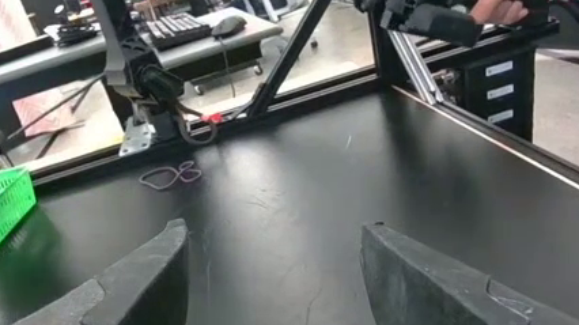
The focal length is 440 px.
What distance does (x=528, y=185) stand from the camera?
0.428 m

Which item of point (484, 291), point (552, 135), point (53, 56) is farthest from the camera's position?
point (552, 135)

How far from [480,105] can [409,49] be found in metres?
0.187

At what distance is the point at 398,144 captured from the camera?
54.6cm

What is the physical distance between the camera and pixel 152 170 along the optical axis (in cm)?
62.6

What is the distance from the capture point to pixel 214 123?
67.7 cm

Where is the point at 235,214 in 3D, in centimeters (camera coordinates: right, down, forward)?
(-6.0, 5.7, 48.1)

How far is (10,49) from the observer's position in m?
1.060

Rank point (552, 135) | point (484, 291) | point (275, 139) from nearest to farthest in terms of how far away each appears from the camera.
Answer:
1. point (484, 291)
2. point (275, 139)
3. point (552, 135)

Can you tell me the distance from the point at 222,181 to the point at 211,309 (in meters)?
0.218

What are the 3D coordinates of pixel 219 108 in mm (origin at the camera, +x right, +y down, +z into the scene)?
(-119, -91, 729)

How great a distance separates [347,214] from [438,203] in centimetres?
8.4

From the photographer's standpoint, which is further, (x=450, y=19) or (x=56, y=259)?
(x=56, y=259)

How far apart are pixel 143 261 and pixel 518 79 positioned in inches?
32.18

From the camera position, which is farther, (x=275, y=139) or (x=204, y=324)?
(x=275, y=139)

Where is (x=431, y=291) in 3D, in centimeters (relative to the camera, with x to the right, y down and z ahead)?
(2.4, 2.2, 7.7)

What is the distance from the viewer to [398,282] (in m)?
0.089

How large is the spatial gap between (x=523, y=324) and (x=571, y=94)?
2.932 metres

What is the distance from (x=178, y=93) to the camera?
0.659 metres

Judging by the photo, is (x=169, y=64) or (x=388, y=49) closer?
(x=388, y=49)

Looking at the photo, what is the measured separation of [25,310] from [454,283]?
1.491 ft

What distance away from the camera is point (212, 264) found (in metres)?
0.414

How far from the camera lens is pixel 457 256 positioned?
365mm
